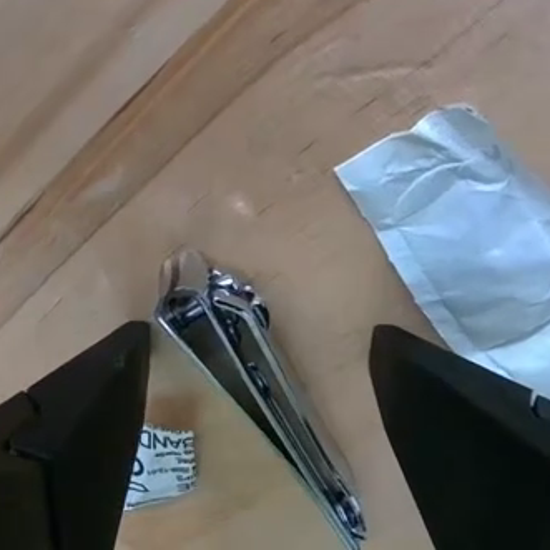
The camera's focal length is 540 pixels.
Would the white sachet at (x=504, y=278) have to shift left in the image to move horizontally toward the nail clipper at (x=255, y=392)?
yes

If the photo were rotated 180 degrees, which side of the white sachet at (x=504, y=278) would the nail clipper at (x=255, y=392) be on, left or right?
right

